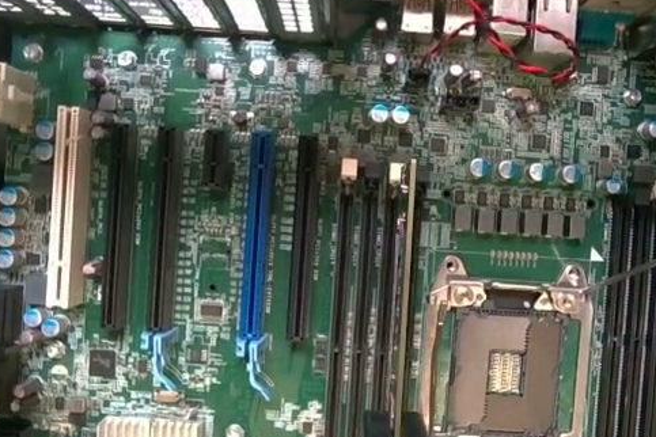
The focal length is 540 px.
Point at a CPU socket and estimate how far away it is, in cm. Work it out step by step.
Position in the image: (508, 361)
Endpoints: (420, 366), (588, 376)
Span in pixels = √((588 − 420)² + (376 − 366)²) = 168 px
True span ≈ 7.8 cm
Depth = focal length × true span / span in pixels = 540 × 7.8 / 168 = 25.1 cm
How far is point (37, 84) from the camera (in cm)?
23.7
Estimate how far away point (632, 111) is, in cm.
24.5
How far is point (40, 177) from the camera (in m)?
0.24
